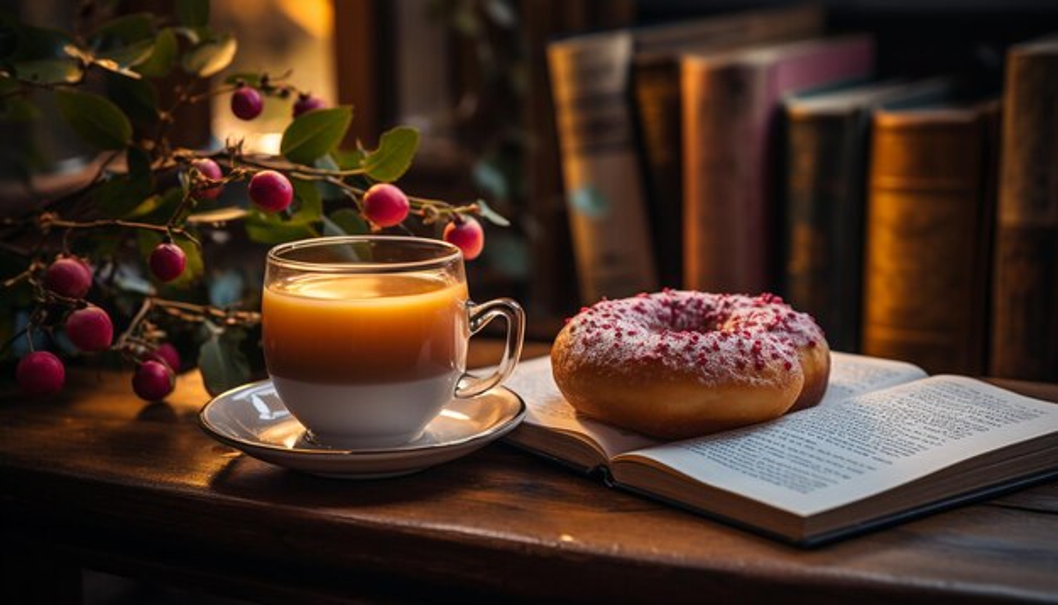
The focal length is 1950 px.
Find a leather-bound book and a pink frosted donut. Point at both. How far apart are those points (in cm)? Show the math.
Leather-bound book: at (930, 234), depth ≈ 125.3 cm
Pink frosted donut: at (690, 360), depth ≈ 85.3 cm
Offset in the image plane ≈ 19.9 cm
Depth offset = 125.3 − 85.3 = 40.0 cm
Distance = √(offset in the image plane² + depth offset²) = √(19.9² + 40.0²) = 44.7 cm
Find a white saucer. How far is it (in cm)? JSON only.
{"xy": [296, 452], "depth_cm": 82.2}
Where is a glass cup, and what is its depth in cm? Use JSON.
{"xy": [374, 337], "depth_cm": 83.4}
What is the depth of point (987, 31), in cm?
143.6
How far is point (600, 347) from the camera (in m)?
0.872
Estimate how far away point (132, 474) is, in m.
0.871
